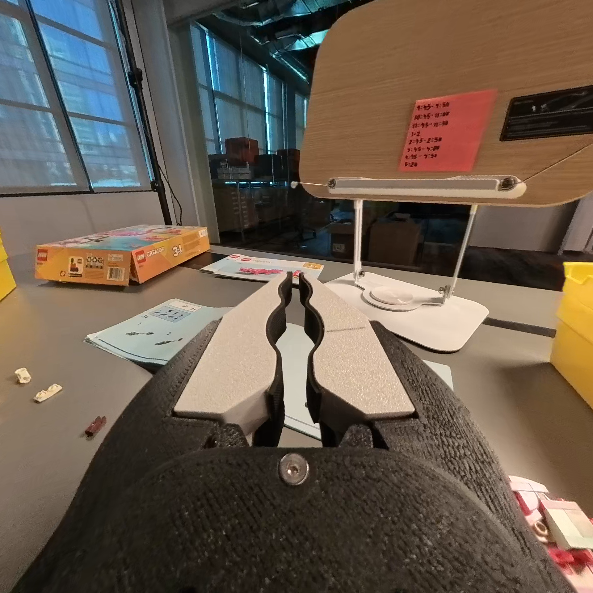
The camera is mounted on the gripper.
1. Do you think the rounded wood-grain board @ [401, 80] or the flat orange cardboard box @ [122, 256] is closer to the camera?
the rounded wood-grain board
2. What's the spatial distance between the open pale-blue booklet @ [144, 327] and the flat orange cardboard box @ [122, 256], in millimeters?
about 178 millimetres
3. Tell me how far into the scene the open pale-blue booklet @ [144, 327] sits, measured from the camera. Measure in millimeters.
about 316 millimetres
